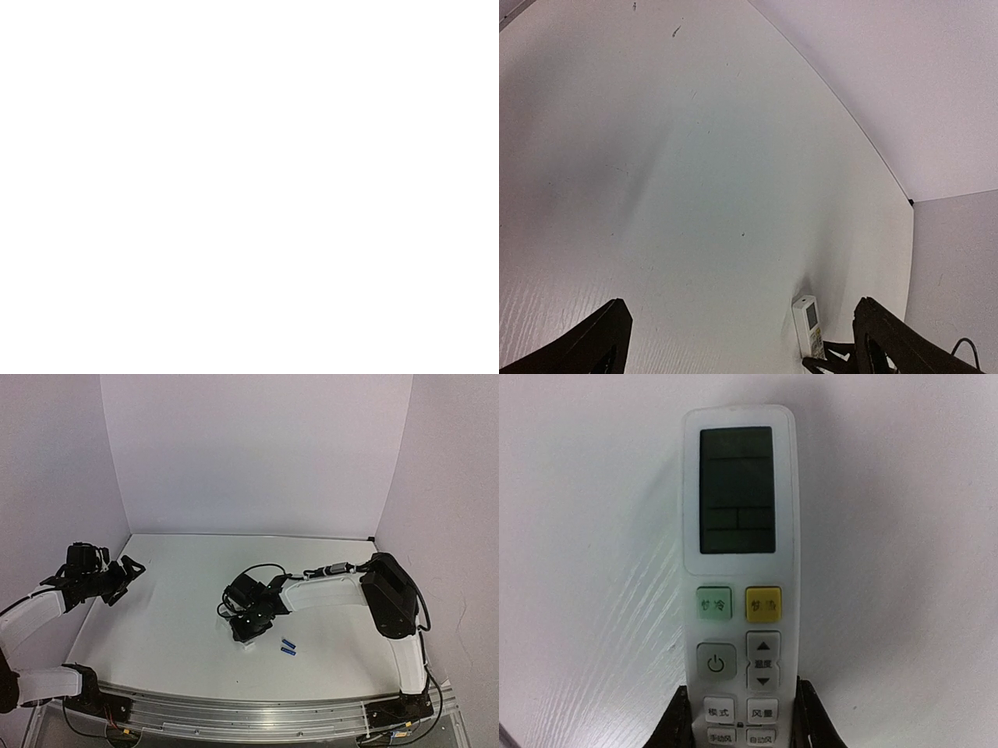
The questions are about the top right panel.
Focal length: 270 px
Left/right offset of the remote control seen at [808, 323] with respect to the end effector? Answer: Roughly 0.094 meters right for the remote control seen at [808, 323].
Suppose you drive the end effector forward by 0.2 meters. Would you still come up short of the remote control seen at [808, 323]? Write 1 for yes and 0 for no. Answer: 0
